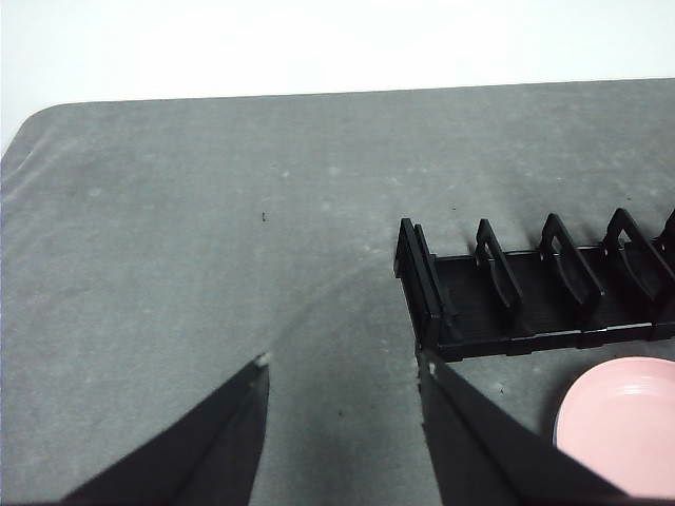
To line the gripper up with the pink plate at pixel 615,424, it needs to move 22.4cm right.
Relative to where the jaws point in the wrist view, the pink plate is 20.3cm down.
For the fingertips to be even with the black rack at pixel 561,294, the arm must advance 33.1cm.
The horizontal offset in the image from the tool tip to the black rack at pixel 561,294 is 21.5cm right.
The along-axis distance from the fingertips to the pink plate works out to 22.1cm.
